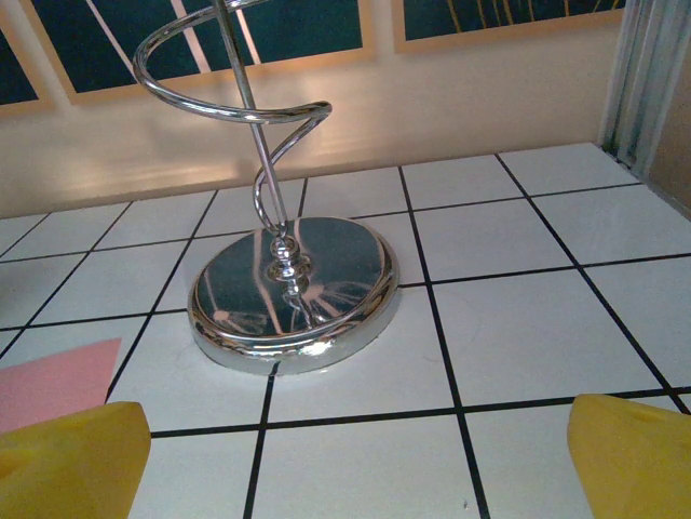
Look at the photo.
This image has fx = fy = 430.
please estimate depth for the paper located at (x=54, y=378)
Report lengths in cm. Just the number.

27.0

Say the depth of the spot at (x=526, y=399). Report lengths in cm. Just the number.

21.1

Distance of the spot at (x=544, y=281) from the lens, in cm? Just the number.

27.8

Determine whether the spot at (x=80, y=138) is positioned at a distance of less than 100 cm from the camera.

Yes

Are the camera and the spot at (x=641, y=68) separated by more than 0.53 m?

No

